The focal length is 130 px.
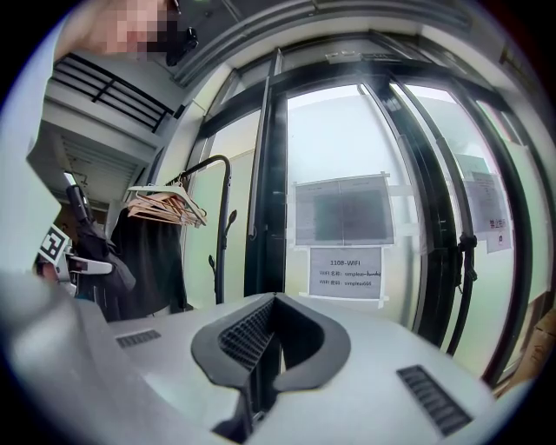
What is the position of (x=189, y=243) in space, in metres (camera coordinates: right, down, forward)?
(-0.741, 0.154, 0.980)

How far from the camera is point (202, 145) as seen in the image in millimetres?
1222

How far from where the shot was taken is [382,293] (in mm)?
400

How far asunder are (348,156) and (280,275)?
2.163 feet

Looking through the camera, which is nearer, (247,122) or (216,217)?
(216,217)

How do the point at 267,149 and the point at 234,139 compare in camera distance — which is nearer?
the point at 267,149

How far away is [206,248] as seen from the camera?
2.868ft

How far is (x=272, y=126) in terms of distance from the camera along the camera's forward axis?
0.760 meters

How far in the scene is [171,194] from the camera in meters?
0.500

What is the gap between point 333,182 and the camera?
1.847 ft

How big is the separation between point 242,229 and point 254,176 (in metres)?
0.304

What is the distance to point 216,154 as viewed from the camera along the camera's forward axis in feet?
3.619

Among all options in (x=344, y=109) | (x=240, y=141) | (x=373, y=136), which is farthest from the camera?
(x=240, y=141)

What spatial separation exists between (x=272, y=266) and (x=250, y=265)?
0.102 m

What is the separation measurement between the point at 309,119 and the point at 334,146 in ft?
0.939

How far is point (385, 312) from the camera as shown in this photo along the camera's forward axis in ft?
1.237

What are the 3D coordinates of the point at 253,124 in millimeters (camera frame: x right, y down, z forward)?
(-212, -873, 960)

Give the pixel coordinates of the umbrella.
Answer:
[80,214]
